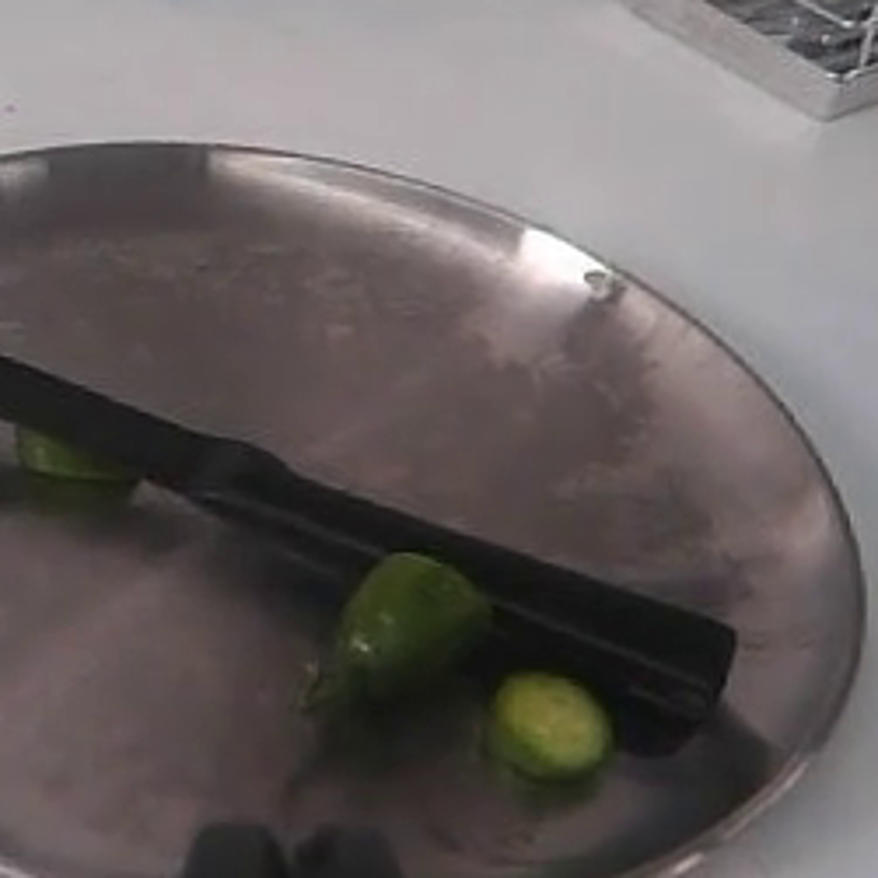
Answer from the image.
The true width of the cut slice is 2.3 cm.
Looking through the camera, the cut slice is about 32.7 cm away.
